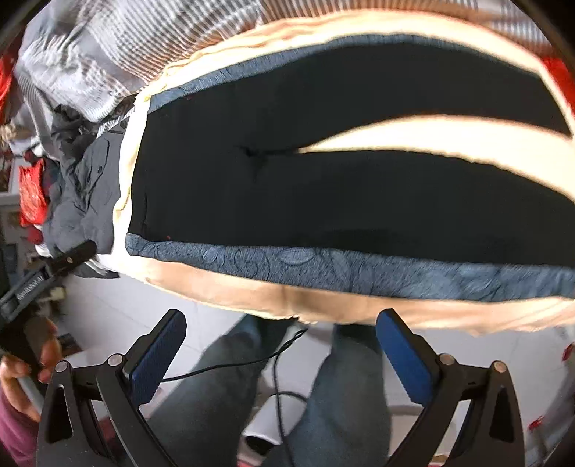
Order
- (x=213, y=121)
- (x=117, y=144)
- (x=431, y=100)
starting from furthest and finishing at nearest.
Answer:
(x=117, y=144), (x=213, y=121), (x=431, y=100)

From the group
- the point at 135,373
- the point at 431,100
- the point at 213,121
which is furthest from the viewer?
the point at 213,121

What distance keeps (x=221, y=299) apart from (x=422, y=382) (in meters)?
0.285

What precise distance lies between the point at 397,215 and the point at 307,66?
23.5cm

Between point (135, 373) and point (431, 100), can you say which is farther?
point (431, 100)

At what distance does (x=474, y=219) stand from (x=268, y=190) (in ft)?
0.786

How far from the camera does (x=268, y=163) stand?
27.2 centimetres

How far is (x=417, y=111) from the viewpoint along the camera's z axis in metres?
0.208

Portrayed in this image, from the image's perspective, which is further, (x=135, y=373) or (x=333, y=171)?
(x=333, y=171)

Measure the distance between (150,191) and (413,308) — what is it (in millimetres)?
432

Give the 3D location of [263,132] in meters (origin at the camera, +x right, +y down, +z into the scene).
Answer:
(-0.030, -0.132, 0.275)

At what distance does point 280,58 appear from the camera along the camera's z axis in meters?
0.270

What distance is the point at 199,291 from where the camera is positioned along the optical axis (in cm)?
31.6

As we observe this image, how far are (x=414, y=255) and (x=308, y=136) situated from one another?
18.1 centimetres

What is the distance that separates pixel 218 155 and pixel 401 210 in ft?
0.807

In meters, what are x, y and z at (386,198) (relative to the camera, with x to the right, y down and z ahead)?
(0.104, -0.037, 0.220)

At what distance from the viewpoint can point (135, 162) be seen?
0.374 m

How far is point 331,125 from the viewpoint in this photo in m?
0.247

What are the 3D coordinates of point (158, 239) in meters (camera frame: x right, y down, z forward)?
(-0.216, 0.009, 0.337)

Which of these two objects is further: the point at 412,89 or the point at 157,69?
the point at 157,69

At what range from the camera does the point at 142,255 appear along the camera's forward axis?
0.354 m

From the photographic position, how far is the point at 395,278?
21.0 cm

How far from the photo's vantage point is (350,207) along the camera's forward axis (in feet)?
0.771
